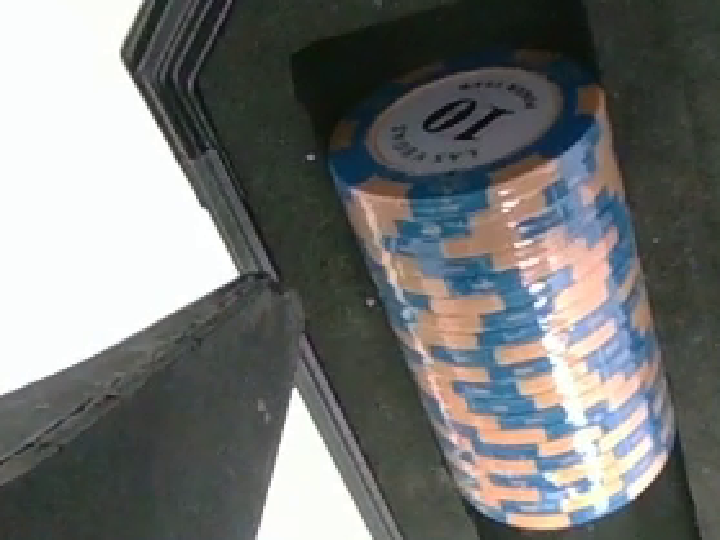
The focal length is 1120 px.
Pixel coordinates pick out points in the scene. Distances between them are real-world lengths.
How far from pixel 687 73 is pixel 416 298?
5.2 centimetres

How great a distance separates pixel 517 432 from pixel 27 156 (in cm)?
10.6

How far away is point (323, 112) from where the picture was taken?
16.3 cm

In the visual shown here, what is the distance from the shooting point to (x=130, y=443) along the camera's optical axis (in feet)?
0.352

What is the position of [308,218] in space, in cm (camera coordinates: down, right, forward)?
(-0.8, -0.7, 16.7)

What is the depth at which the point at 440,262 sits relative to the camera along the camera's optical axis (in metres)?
0.155

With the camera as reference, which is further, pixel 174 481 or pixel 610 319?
pixel 610 319

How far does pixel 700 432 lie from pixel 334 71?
3.67 inches

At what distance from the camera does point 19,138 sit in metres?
0.217

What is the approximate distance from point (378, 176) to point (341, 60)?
1.9cm

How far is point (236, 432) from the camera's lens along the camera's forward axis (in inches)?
5.28

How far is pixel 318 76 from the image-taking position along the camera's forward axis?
16.2 cm

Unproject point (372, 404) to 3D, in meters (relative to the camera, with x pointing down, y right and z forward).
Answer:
(0.022, 0.003, 0.189)

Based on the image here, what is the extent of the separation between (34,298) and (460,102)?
0.115m

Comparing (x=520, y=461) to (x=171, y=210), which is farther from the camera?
(x=171, y=210)

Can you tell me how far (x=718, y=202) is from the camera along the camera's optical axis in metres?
0.173

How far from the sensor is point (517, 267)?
6.05 inches

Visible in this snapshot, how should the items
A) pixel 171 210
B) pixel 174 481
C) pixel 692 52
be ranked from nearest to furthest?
pixel 174 481, pixel 692 52, pixel 171 210

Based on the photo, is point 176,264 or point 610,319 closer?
point 610,319

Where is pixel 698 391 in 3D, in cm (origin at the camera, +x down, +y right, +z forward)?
(2.2, 5.9, 19.0)

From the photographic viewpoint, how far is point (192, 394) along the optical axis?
12.1 cm

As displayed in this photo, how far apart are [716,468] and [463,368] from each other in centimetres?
6.5

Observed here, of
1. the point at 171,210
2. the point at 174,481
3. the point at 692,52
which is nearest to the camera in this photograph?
the point at 174,481
